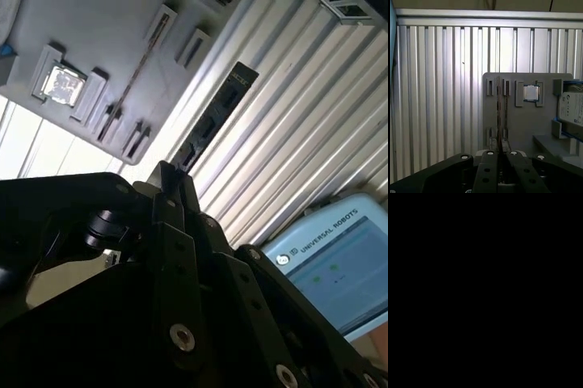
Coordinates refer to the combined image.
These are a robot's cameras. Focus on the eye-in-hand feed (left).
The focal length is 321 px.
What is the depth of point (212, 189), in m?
0.390
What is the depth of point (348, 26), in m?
0.302
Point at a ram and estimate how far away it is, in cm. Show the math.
Position in the image: (216, 117)
Edge pixels: (179, 166), (248, 67)
Apparent size = sqrt((248 - 179)**2 + (166 - 67)**2) = 121 px
Real size ~ 5.2 cm
Distance from the camera = focal length * real size / apparent size = 321 * 5.2 / 121 = 13.8 cm
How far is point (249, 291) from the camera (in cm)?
8.3
